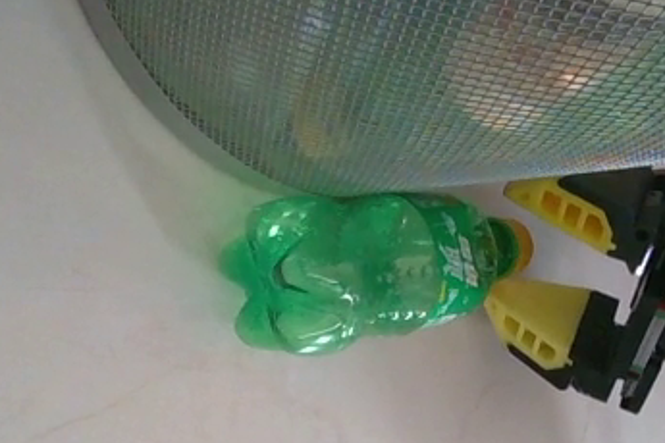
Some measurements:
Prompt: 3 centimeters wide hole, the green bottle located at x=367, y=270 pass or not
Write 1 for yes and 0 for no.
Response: 0

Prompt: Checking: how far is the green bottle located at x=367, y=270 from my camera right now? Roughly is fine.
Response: ~0.29 meters.

